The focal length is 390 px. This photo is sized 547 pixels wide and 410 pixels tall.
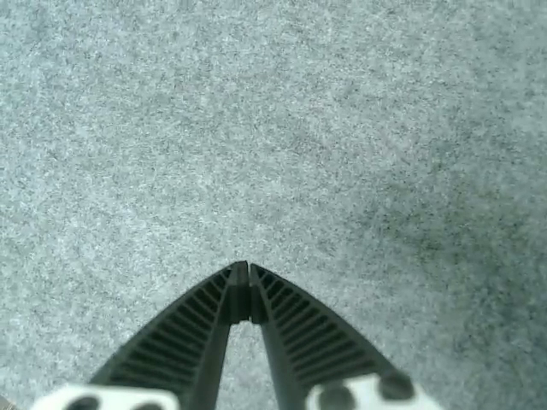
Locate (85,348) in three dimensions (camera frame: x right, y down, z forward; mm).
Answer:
(-115, 93, 248)

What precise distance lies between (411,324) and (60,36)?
0.27m

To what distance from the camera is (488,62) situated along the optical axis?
226 mm

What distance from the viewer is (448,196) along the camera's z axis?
0.772 ft

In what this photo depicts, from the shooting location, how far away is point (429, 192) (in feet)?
0.77

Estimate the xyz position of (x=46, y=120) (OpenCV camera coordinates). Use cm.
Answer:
(-13.1, -4.9, 23.4)

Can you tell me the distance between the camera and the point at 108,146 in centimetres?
23.4

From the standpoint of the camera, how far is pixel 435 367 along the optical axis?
24.7cm

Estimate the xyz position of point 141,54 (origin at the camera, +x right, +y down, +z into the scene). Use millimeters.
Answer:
(-73, -86, 228)

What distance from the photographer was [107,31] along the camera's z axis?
0.23 m

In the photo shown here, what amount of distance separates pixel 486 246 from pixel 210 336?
205mm

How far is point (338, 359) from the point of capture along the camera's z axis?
8.7cm

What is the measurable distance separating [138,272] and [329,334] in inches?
6.88

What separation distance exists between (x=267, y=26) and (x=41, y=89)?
13.8 cm

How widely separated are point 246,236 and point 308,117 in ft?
0.27

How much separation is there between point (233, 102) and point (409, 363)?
0.20 meters

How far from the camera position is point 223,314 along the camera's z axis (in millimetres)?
112

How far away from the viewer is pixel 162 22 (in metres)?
0.23
